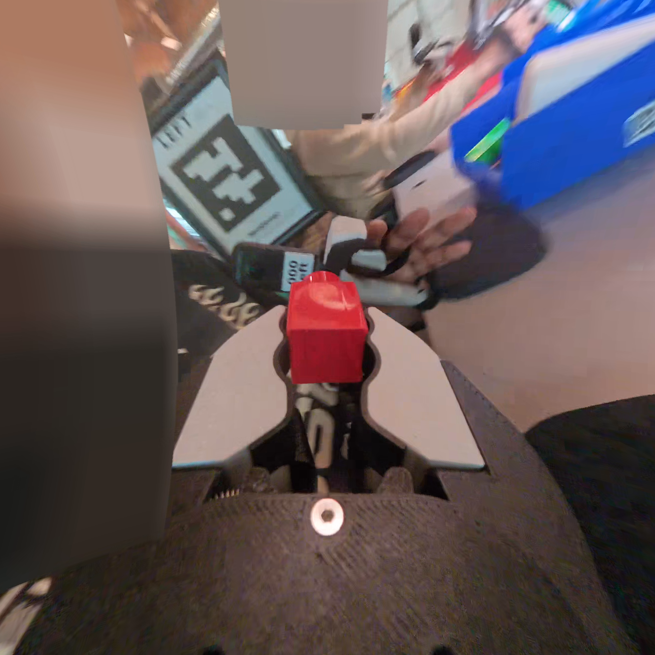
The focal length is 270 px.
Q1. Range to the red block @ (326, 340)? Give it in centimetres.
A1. 10.9

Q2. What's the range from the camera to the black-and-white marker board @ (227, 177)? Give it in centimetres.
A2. 53.6

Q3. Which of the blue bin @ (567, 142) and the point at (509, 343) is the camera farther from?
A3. blue bin @ (567, 142)

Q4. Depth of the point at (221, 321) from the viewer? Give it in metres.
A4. 0.307

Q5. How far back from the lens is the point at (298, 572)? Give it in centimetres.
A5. 4.3

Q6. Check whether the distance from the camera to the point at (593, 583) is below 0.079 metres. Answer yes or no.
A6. yes

